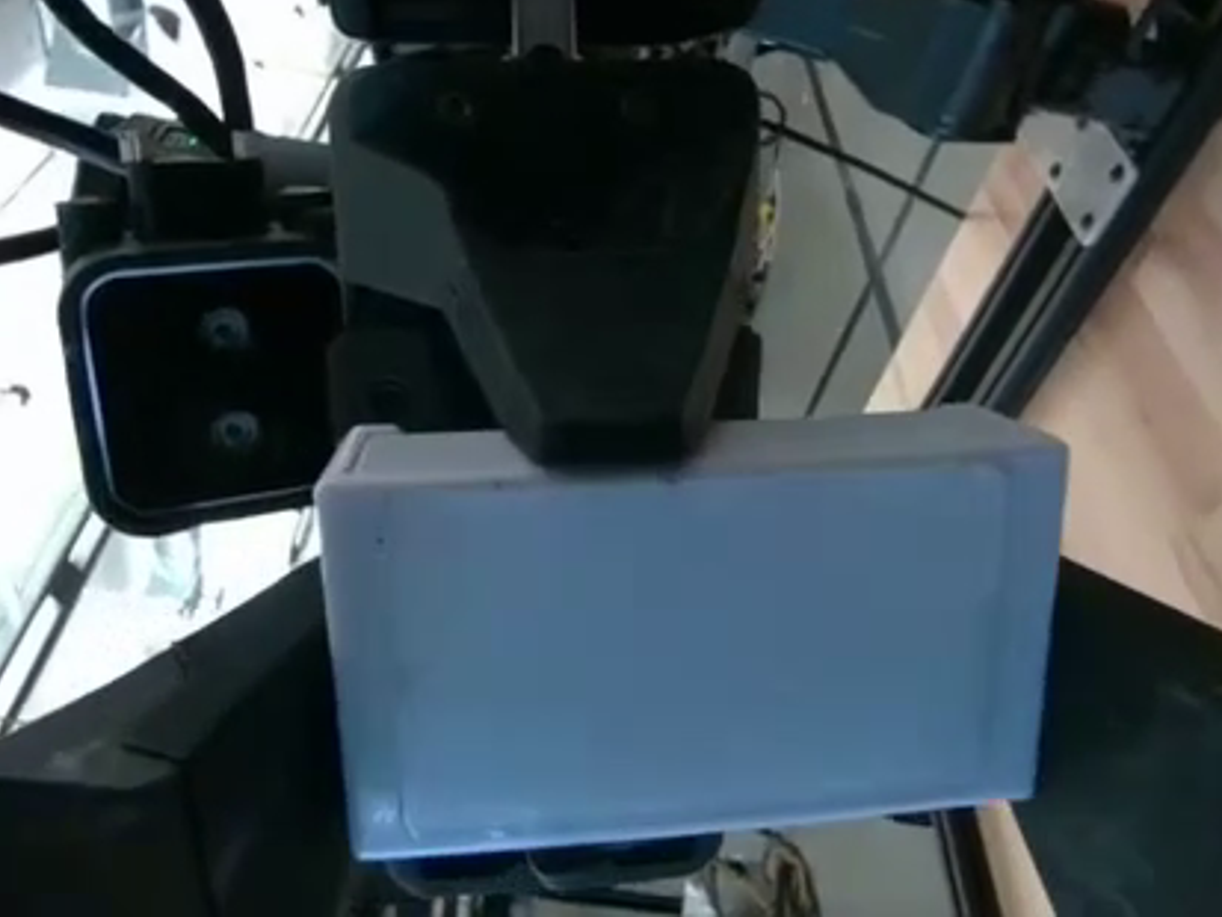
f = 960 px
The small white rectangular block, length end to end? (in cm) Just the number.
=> 6
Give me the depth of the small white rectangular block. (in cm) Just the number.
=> 8
